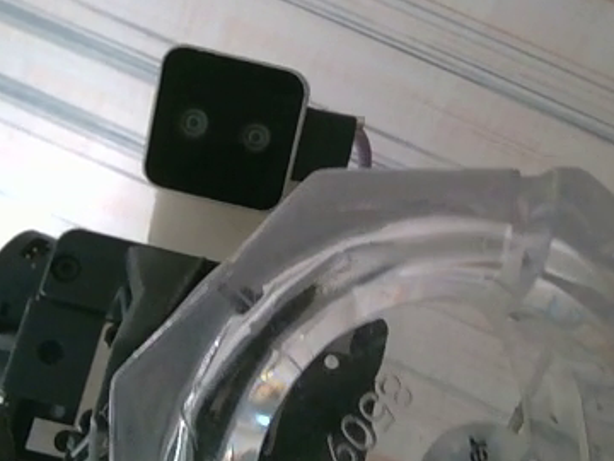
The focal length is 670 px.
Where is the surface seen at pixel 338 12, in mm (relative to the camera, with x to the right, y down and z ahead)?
(28, -190, 583)

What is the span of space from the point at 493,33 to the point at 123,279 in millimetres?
472

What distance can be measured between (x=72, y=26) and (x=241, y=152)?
0.50m

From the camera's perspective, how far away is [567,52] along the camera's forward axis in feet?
1.84

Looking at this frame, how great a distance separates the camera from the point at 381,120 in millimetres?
606

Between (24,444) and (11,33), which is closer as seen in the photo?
(24,444)

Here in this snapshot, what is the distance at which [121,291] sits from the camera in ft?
0.60

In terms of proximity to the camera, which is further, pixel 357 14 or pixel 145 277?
pixel 357 14

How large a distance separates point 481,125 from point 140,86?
1.037 ft

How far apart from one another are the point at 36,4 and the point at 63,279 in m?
0.52

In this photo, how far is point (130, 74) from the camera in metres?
0.63

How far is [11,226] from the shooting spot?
696 mm

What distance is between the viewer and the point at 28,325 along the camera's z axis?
18.7 centimetres

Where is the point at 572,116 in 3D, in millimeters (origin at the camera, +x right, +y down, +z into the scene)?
(230, -98, 576)

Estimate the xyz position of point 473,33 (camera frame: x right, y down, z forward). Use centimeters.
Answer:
(14.2, -16.8, 56.9)

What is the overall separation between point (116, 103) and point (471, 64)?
1.082 feet

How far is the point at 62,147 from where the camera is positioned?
661 mm

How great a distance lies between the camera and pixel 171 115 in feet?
0.63

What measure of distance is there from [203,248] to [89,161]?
0.50m

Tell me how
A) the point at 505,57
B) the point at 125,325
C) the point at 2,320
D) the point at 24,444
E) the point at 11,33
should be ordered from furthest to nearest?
the point at 11,33 → the point at 505,57 → the point at 2,320 → the point at 24,444 → the point at 125,325

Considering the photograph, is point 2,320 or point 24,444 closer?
point 24,444

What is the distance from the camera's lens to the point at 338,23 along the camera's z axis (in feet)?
1.92

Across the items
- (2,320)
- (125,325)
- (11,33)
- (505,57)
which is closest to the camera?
(125,325)
